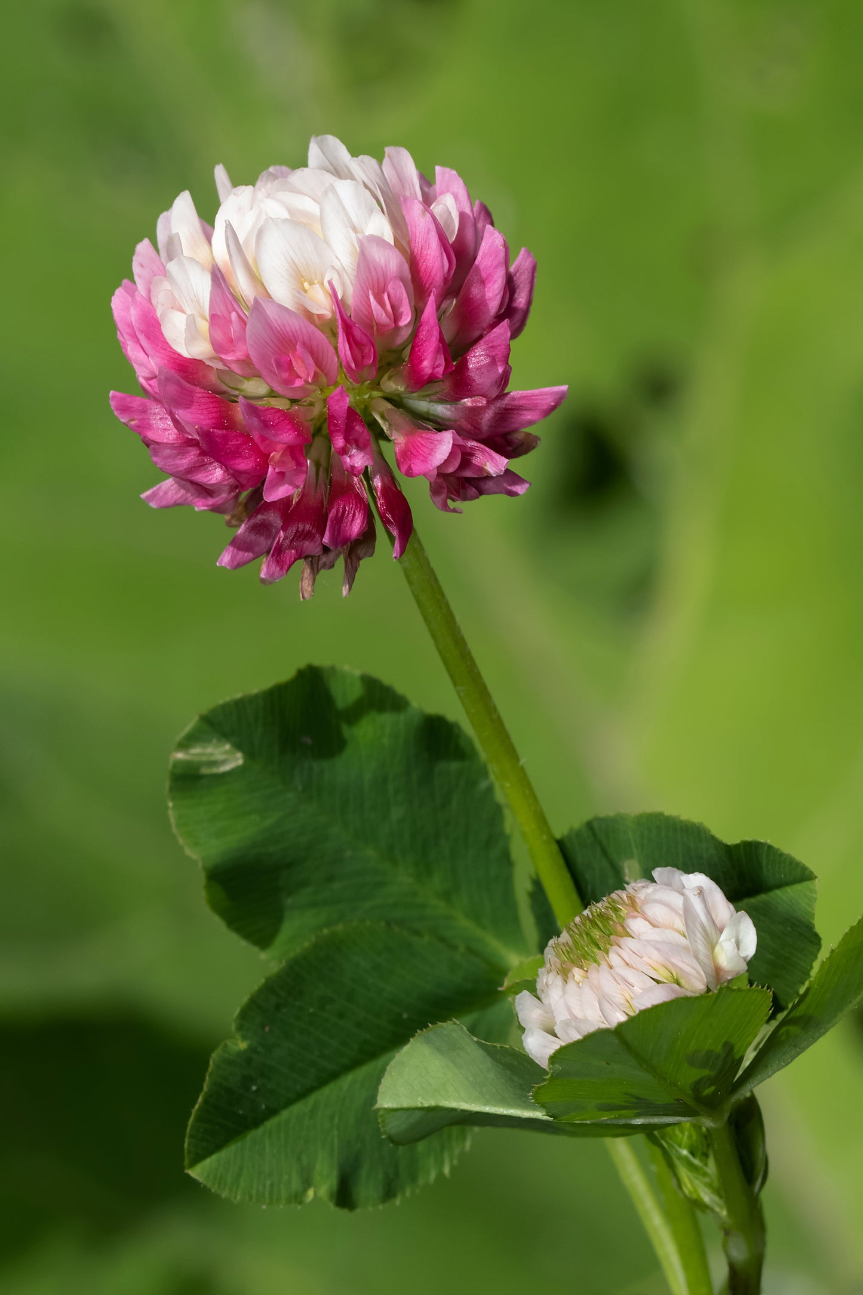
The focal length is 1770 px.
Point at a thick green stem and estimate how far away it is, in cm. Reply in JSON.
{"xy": [489, 733], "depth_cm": 8.4}
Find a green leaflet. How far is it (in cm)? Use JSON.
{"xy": [343, 816], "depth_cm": 10.2}
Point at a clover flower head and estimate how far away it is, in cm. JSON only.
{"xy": [329, 356], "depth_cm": 8.3}
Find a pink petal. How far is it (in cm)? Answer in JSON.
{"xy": [480, 291], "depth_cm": 8.6}
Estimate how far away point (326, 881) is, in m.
0.102
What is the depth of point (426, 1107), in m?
0.085
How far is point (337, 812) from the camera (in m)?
0.102
